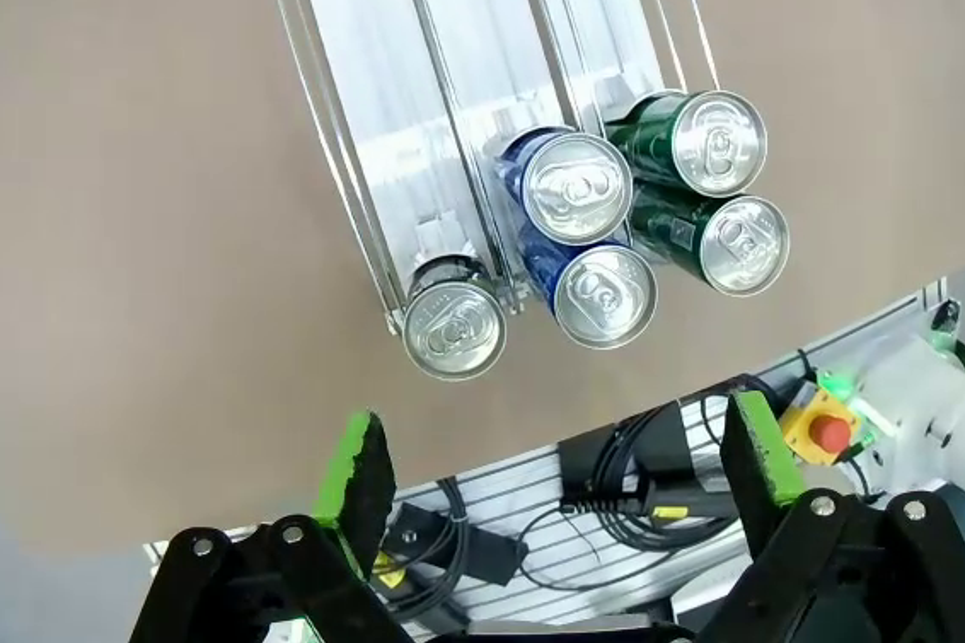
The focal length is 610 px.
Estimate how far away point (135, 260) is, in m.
0.39
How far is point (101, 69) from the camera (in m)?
0.36
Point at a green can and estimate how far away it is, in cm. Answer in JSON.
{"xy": [732, 241], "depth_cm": 29.7}
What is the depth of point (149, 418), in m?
0.42
